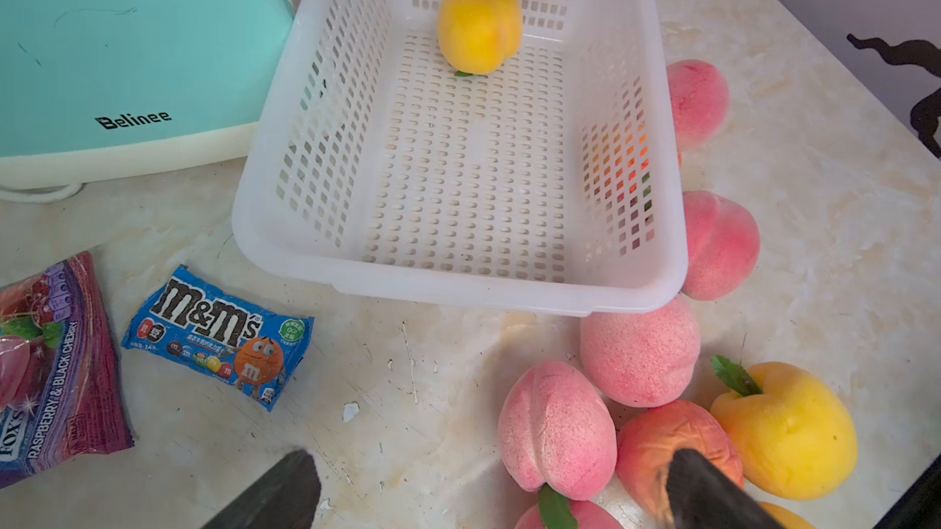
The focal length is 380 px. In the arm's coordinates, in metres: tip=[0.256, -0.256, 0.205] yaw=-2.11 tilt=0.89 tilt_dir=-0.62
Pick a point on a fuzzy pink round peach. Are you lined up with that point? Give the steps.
Fuzzy pink round peach: at (557, 429)
Where the gripper would land, going straight down: (459, 450)
Gap right in the picture ≈ 0.052 m
Gap up in the picture ≈ 0.012 m
Picture right, in the arm's axes = (cos(yaw), sin(yaw)) = (cos(-2.11), sin(-2.11)) = (-0.513, -0.858)
Picture up, in the arm's axes = (-sin(yaw), cos(yaw)) = (0.858, -0.513)
Move = gap right * picture right + gap up * picture up = 0.052 * (-0.513, -0.858) + 0.012 * (0.858, -0.513) = (-0.016, -0.051) m
Goal = tip + move = (0.256, -0.256) + (-0.016, -0.051) = (0.240, -0.307) m
Length of the move = sqrt((-0.016)^2 + (-0.051)^2) = 0.053 m
Lined up (within 0.02 m)? 0.053 >= 0.02, so no
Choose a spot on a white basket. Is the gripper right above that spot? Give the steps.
White basket: at (425, 184)
Where the gripper would land, going straight down: (459, 450)
Gap right in the picture ≈ -0.036 m
Gap up in the picture ≈ 0.199 m
Picture right, in the arm's axes = (cos(yaw), sin(yaw)) = (cos(-2.11), sin(-2.11)) = (-0.513, -0.858)
Picture up, in the arm's axes = (-sin(yaw), cos(yaw)) = (0.858, -0.513)
Move = gap right * picture right + gap up * picture up = -0.036 * (-0.513, -0.858) + 0.199 * (0.858, -0.513) = (0.189, -0.071) m
Goal = tip + move = (0.256, -0.256) + (0.189, -0.071) = (0.445, -0.327) m
Length of the move = sqrt(0.189^2 + (-0.071)^2) = 0.202 m
Lined up (within 0.02 m)? 0.202 >= 0.02, so no
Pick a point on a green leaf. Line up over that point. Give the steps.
Green leaf: at (557, 515)
Where the gripper would land, going straight down: (459, 450)
Gap right in the picture ≈ 0.051 m
Gap up in the picture ≈ -0.029 m
Picture right, in the arm's axes = (cos(yaw), sin(yaw)) = (cos(-2.11), sin(-2.11)) = (-0.513, -0.858)
Picture up, in the arm's axes = (-sin(yaw), cos(yaw)) = (0.858, -0.513)
Move = gap right * picture right + gap up * picture up = 0.051 * (-0.513, -0.858) + (-0.029) * (0.858, -0.513) = (-0.051, -0.029) m
Goal = tip + move = (0.256, -0.256) + (-0.051, -0.029) = (0.205, -0.285) m
Length of the move = sqrt((-0.051)^2 + (-0.029)^2) = 0.059 m
Lined up to begin with (within 0.02 m)? 0.059 >= 0.02, so no
